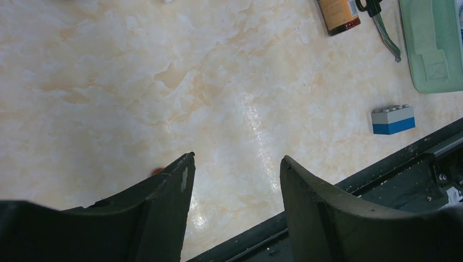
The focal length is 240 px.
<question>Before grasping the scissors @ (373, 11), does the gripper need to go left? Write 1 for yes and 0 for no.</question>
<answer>0</answer>
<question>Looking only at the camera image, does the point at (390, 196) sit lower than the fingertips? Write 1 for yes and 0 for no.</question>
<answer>1.</answer>
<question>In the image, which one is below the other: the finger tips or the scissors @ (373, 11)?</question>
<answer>The finger tips.</answer>
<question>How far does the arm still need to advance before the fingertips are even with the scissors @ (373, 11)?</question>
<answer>13.5 in.</answer>
